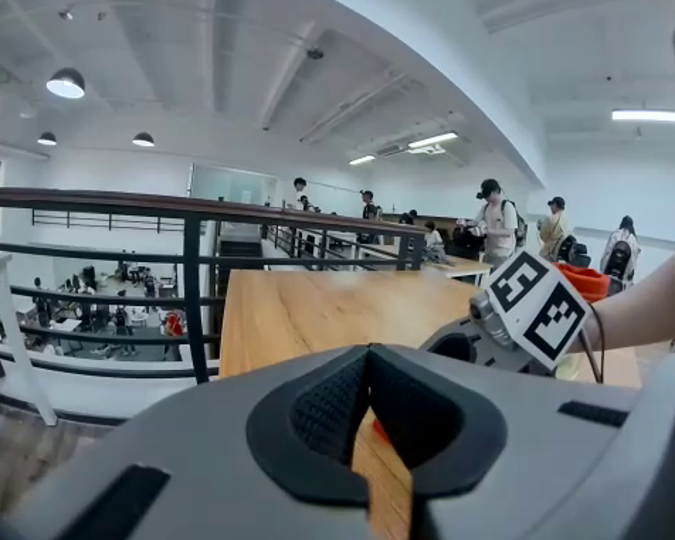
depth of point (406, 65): 1.03m.
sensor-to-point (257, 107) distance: 4.19m.
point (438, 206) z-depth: 4.54m.
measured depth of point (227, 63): 2.57m.
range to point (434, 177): 4.59m.
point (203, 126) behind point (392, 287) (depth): 3.54m.
